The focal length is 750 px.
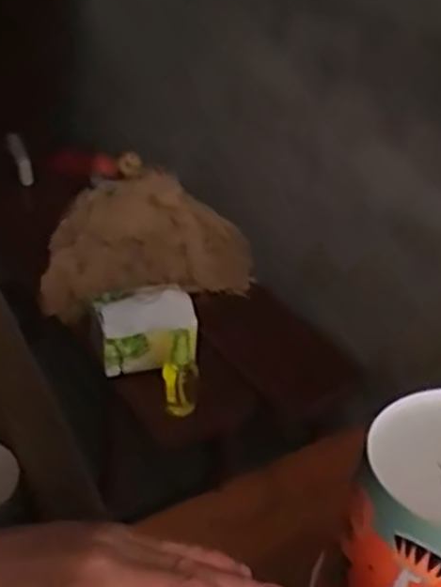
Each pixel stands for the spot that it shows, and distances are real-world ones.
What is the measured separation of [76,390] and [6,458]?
0.14 meters

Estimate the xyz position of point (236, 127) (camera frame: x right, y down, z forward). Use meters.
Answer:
(0.035, -0.333, 1.606)

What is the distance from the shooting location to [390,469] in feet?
1.29

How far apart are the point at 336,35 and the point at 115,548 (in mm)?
1231

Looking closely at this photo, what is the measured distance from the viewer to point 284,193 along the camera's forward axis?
5.699 feet

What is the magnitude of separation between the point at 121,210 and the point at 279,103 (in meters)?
0.50

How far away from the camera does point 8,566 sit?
348 mm

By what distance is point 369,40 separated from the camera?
1414 mm

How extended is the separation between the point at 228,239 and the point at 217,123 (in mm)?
424

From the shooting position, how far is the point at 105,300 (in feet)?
3.43

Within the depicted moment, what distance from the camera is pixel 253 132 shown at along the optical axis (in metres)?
1.62

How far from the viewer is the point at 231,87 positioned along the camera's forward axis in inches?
59.55

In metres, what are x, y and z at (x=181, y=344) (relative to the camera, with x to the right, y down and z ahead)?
(-0.047, 0.065, 0.938)

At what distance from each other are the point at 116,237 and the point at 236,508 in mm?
704

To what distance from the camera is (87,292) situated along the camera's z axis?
116.8 cm

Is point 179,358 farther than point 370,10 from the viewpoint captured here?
No

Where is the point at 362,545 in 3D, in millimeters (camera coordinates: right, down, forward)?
(78, 138, 394)

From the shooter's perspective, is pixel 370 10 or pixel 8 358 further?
pixel 370 10

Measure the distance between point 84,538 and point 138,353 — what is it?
2.151 feet

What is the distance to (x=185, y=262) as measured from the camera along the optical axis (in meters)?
1.21
